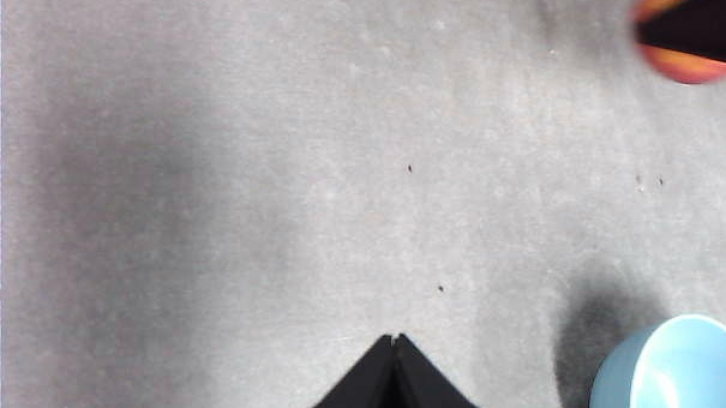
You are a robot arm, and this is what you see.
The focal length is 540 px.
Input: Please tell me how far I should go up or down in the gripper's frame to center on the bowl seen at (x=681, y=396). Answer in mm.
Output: Down: 147mm
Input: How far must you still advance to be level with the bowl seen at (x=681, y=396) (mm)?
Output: Approx. 192mm
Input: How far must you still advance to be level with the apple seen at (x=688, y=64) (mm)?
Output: Approx. 207mm
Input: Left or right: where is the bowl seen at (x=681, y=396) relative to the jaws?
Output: Right
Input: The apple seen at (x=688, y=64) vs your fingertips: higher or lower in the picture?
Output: Higher
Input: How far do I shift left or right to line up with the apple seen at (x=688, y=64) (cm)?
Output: Right: 15.9cm
